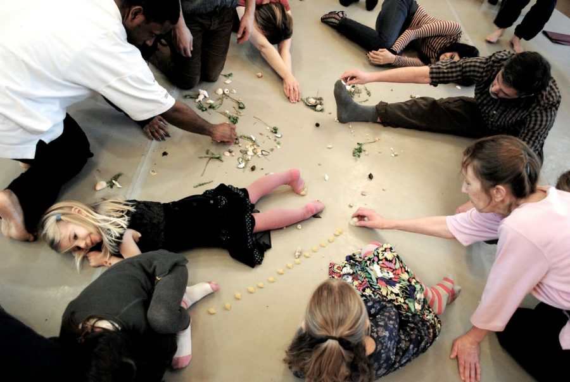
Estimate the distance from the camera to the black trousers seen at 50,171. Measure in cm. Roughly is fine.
193
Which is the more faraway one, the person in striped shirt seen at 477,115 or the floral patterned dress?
person in striped shirt
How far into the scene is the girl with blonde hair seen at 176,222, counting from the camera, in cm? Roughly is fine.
188
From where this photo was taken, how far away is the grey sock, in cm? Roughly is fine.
238
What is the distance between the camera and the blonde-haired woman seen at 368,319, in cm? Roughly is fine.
148
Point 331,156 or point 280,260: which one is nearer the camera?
point 280,260
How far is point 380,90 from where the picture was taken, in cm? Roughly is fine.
266
